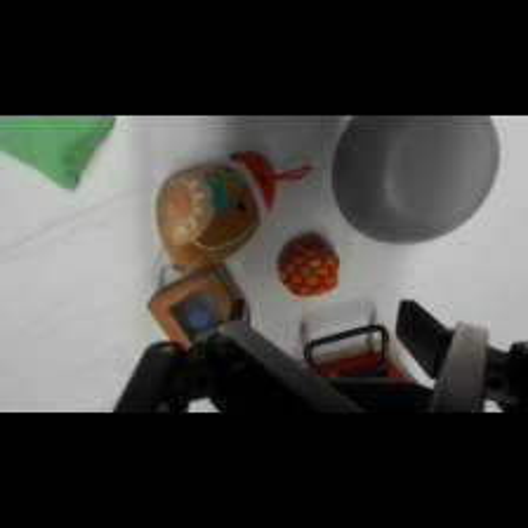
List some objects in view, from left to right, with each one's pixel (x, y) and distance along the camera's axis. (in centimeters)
green cloth: [60, 147], 27.0 cm
gingerbread plush toy: [206, 213], 25.3 cm
brown box: [208, 298], 32.1 cm
orange patterned ball: [307, 267], 30.8 cm
gray bowl: [394, 177], 27.9 cm

